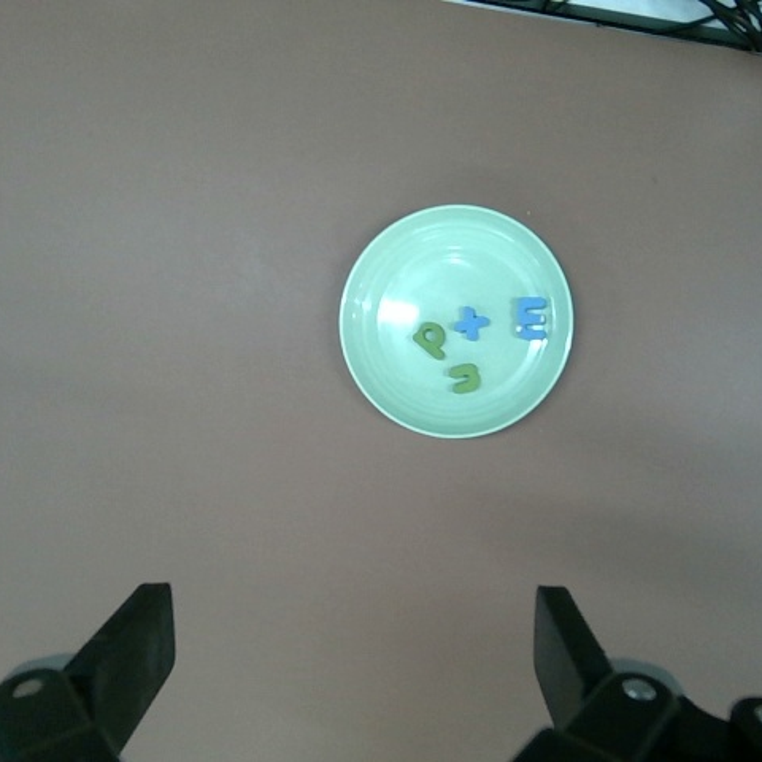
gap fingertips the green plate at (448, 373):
40 cm.
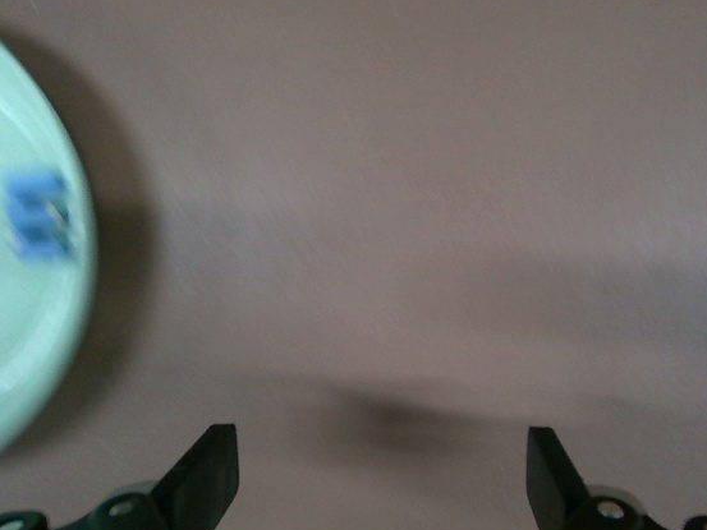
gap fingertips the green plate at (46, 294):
15 cm.
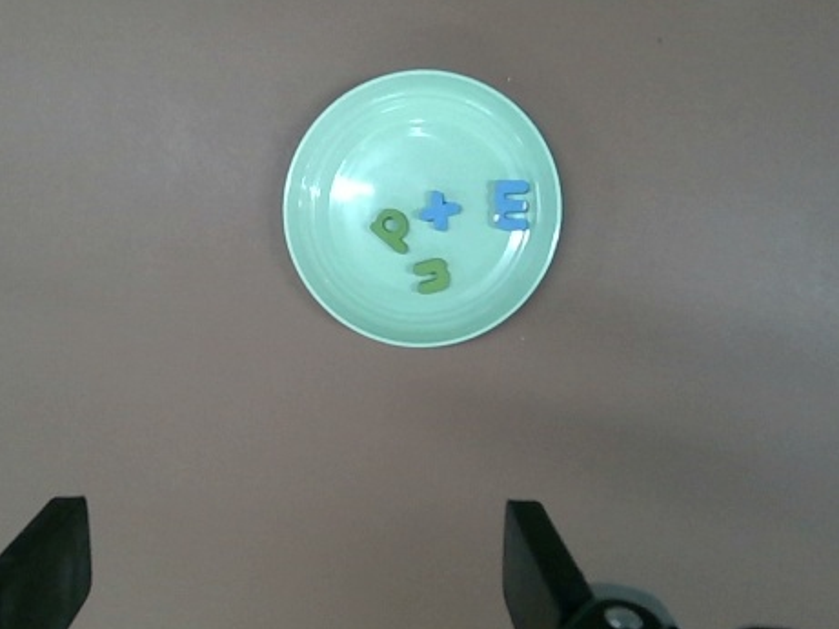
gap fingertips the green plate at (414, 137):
40 cm.
